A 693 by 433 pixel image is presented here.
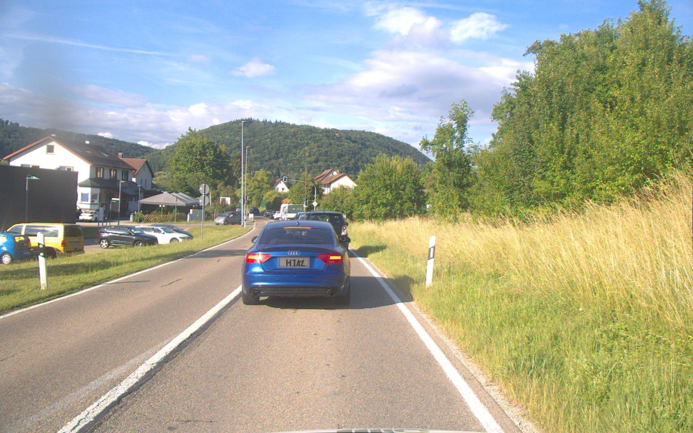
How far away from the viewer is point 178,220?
76.2m

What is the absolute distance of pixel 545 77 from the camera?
757 inches

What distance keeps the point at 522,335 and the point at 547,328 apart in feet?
1.21

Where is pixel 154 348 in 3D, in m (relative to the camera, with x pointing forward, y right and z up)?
(6.64, -2.25, -1.47)

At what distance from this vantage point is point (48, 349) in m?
6.50

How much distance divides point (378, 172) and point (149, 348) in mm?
46108

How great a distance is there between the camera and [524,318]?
24.3 feet

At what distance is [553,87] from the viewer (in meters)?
19.2

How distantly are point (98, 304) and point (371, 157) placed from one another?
45.0 metres

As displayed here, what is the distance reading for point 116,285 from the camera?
1219cm

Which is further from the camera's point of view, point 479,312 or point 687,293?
point 479,312

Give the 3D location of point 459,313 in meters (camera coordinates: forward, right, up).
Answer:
(8.25, 1.52, -1.36)

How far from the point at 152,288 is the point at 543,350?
836cm

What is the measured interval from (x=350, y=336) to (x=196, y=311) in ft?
9.57

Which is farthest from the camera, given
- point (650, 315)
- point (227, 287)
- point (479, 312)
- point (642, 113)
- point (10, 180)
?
point (10, 180)

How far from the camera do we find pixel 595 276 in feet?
26.2

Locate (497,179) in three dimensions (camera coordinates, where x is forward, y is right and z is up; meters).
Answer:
(21.64, 5.38, 1.18)

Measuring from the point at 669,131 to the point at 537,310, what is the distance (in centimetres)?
650

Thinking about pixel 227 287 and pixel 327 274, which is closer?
pixel 327 274

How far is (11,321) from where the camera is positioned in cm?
816

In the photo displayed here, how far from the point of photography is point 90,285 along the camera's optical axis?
12.2 m

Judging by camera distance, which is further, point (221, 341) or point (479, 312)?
point (479, 312)

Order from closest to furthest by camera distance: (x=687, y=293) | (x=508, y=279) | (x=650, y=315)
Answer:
(x=687, y=293)
(x=650, y=315)
(x=508, y=279)
